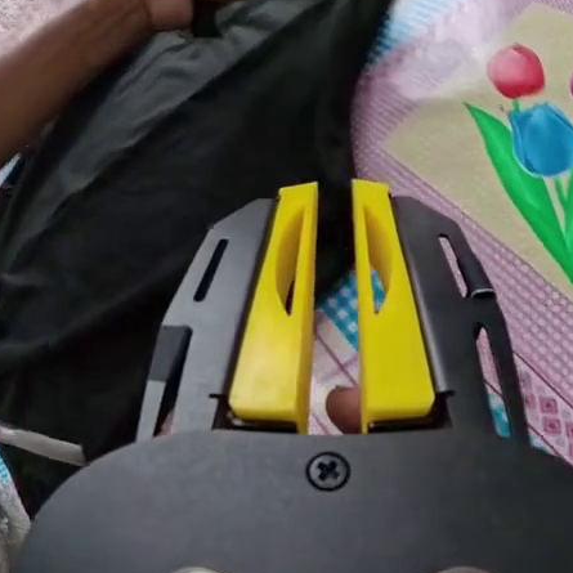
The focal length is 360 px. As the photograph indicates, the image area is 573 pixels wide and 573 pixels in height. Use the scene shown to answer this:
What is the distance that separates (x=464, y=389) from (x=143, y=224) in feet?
1.006

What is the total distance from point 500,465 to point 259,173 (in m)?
0.251

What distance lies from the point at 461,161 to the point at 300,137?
0.398ft

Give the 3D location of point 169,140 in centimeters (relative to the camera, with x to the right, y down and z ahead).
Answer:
(-11.8, -13.6, 32.7)

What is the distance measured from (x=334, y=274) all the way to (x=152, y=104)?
318mm

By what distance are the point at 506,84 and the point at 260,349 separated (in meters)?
0.231

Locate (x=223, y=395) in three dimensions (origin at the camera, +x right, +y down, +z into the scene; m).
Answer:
(-0.012, 0.021, 0.070)

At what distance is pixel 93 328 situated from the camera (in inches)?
12.00

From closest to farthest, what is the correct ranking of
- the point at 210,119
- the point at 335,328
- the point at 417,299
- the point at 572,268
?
1. the point at 417,299
2. the point at 572,268
3. the point at 335,328
4. the point at 210,119

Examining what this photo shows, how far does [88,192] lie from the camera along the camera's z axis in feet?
1.256

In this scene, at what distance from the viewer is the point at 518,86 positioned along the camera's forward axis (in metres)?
0.177

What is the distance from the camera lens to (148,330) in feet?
0.926

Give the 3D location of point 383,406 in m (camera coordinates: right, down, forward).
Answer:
(0.017, 0.023, 0.066)

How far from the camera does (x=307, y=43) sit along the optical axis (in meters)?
0.269

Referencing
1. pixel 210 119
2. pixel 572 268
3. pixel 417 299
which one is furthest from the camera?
pixel 210 119

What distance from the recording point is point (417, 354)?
71mm

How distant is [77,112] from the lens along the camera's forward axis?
0.483 meters

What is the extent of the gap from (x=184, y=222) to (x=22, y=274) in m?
0.308

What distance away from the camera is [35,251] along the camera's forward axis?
0.424 metres

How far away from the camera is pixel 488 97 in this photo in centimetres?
18.8

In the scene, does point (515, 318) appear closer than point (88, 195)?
Yes

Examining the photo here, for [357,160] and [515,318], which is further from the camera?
[357,160]
